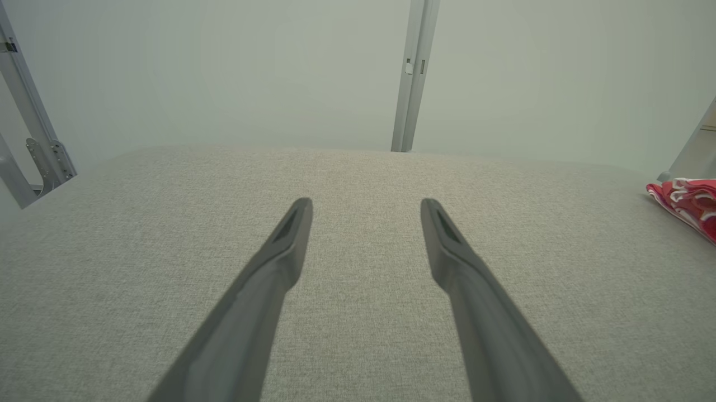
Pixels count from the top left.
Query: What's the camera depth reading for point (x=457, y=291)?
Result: Roughly 78 millimeters.
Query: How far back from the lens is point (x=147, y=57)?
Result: Roughly 670 millimeters.
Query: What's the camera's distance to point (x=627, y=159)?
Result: Roughly 894 millimeters.
